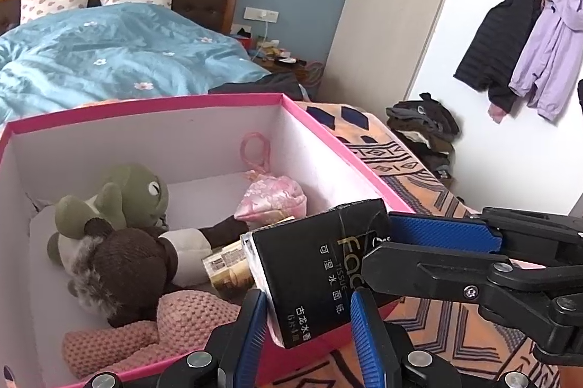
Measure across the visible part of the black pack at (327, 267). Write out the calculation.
True size: about 4.5 cm
Edge pixels: (310, 216), (347, 323)
Apparent size = sqrt((347 - 310)^2 + (323 - 216)^2) = 113 px
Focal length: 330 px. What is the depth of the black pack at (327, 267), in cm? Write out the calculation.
Depth = focal length * true size / apparent size = 330 * 4.5 / 113 = 13.1 cm
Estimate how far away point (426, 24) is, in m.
1.582
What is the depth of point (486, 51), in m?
1.269
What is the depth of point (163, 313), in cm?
17.3
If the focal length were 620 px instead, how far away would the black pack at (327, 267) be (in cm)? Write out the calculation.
Depth = focal length * true size / apparent size = 620 * 4.5 / 113 = 24.7 cm
